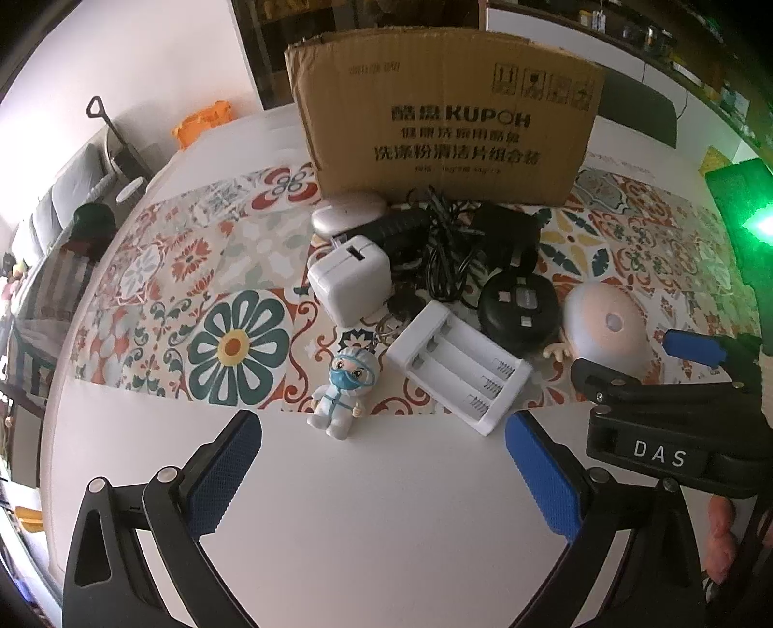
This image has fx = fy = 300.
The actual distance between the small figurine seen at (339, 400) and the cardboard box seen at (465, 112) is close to 20.6cm.
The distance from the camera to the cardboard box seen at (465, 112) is 16.2cm.
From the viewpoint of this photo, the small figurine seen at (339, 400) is 15.2cm away.
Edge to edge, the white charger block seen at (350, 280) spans 4.6cm.
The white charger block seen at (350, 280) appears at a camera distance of 16.0cm.
